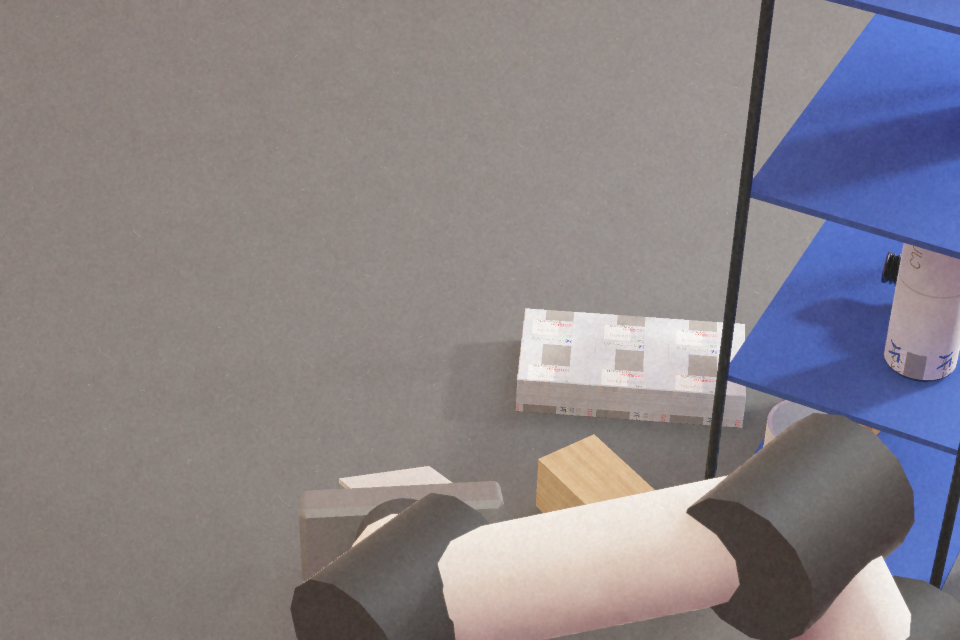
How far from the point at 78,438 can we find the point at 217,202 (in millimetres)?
351

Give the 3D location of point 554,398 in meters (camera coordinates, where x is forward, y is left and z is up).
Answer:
(1.778, -0.062, -0.065)

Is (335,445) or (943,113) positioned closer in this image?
(943,113)

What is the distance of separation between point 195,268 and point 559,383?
0.379 metres

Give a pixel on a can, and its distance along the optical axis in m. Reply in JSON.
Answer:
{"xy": [925, 316], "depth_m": 1.528}

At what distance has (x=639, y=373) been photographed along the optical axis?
1.779 meters

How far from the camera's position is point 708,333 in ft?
5.984

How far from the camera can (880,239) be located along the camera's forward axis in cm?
171.0

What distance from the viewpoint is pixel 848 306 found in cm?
163.8

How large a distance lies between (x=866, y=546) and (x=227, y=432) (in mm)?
663

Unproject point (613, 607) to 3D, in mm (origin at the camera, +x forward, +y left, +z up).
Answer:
(1282, -80, -172)

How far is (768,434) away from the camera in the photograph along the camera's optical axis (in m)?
1.655

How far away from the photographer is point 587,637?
1.588m

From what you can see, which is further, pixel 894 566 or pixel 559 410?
pixel 559 410

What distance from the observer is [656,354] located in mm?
1799

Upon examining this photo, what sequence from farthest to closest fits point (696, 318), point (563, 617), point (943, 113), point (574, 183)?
point (574, 183)
point (696, 318)
point (943, 113)
point (563, 617)

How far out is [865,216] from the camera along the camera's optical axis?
1448 millimetres

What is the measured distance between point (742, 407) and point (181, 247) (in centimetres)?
54.6
